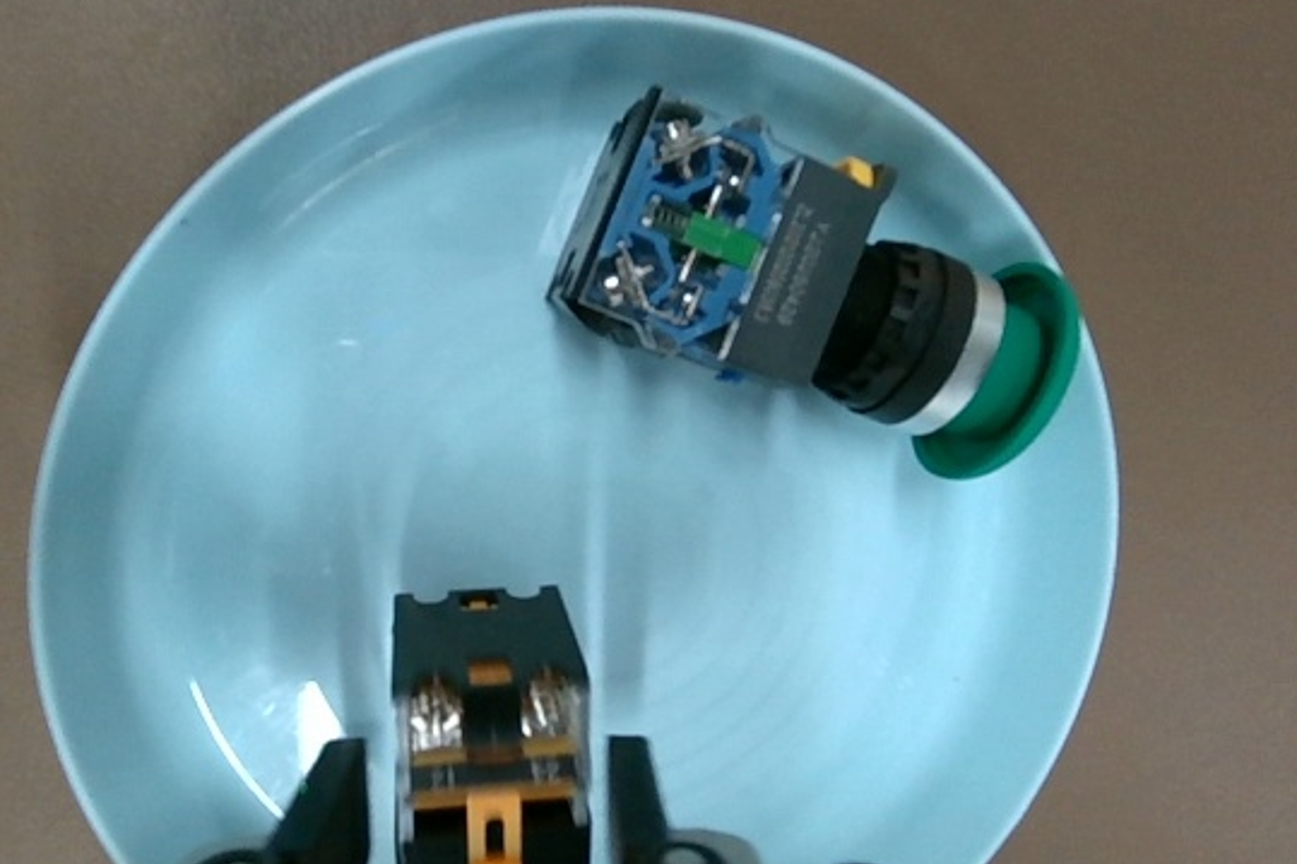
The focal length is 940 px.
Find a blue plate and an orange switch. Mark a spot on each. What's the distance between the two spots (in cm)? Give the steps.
Blue plate: pixel (251, 451), depth: about 15.9 cm
Orange switch: pixel (489, 752), depth: about 14.2 cm
Offset in the image plane: about 6.2 cm
Depth offset = 15.9 - 14.2 = 1.7 cm
Total distance = sqrt(offset in the image plane^2 + depth offset^2) = sqrt(6.2^2 + 1.7^2) = 6.4 cm
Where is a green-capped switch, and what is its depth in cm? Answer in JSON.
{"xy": [807, 282], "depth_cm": 13.8}
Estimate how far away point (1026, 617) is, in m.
0.181
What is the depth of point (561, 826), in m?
0.142
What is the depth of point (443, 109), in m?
0.148
